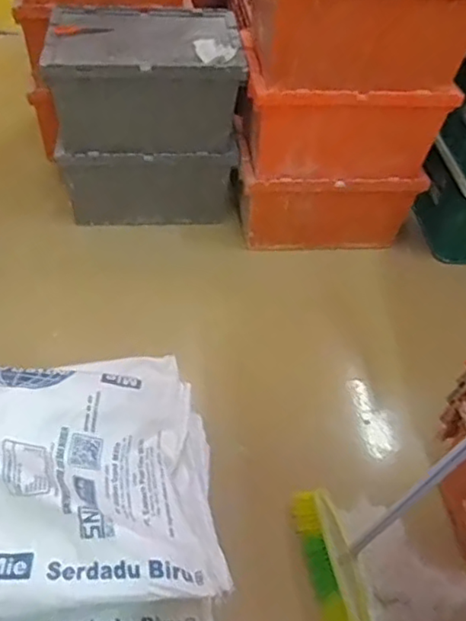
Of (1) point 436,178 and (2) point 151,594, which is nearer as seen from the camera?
(2) point 151,594

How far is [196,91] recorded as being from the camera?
1807mm

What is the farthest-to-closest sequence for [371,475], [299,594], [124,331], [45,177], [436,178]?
[45,177] → [436,178] → [124,331] → [371,475] → [299,594]

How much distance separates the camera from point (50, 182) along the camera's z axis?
8.128 ft

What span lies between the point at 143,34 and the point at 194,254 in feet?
2.434

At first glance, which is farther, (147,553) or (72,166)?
(72,166)

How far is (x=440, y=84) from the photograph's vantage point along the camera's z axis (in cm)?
180.4

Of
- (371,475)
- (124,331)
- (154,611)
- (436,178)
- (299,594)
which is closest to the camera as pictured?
(154,611)

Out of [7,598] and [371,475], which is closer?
[7,598]

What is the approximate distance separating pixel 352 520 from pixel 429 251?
1271mm

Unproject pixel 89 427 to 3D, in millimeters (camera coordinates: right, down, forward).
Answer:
(-281, 225, 1162)

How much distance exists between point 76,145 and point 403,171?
1121mm

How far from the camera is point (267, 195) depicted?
1983mm

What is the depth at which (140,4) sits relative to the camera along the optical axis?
1.998m

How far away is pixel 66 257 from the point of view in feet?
6.566

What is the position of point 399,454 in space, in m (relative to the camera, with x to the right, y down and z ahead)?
(0.454, 0.391, 1.693)

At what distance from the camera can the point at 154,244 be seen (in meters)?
2.067

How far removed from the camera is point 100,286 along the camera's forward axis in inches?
78.02

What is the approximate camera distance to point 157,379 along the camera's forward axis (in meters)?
1.287

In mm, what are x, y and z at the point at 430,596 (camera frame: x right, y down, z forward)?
(469, 678, 1502)

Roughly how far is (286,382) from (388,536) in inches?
19.01

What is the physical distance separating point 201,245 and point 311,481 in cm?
84.4

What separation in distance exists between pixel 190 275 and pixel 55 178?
0.920 metres
